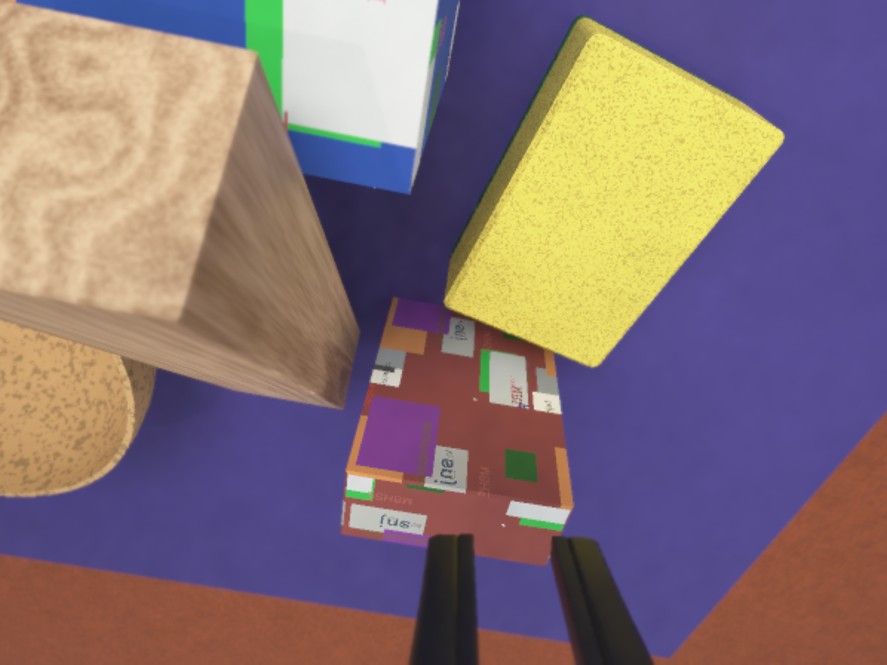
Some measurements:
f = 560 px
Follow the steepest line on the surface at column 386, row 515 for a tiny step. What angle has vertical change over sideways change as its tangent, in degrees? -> 0
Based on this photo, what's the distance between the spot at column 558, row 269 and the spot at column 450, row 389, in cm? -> 6.0
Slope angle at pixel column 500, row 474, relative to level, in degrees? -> 90
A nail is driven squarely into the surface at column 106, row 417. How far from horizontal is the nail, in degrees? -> 30
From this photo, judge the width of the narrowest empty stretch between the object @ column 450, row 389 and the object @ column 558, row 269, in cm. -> 1.1
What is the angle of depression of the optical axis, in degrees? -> 53
